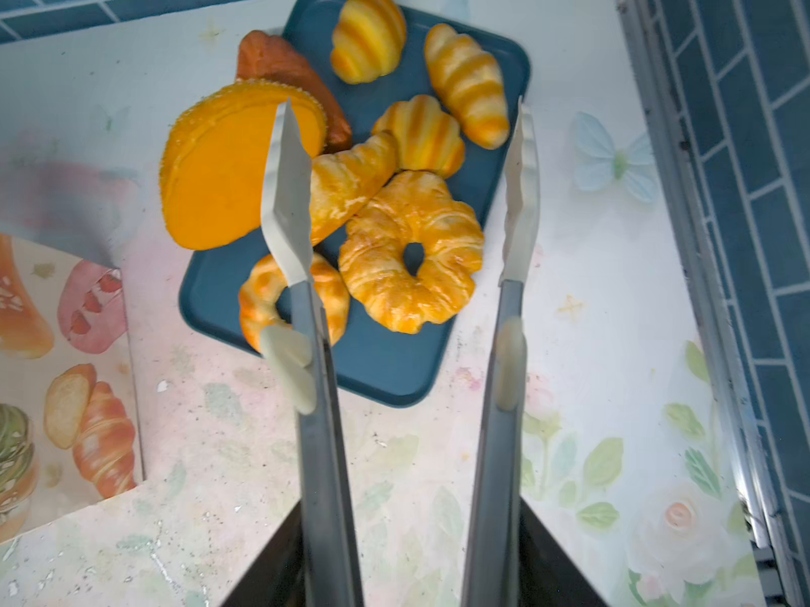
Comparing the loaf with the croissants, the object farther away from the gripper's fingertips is the loaf.
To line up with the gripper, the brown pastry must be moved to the right in this image.
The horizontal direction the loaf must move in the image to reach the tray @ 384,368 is right.
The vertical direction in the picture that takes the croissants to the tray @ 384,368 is down.
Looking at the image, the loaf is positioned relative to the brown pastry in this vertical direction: down.
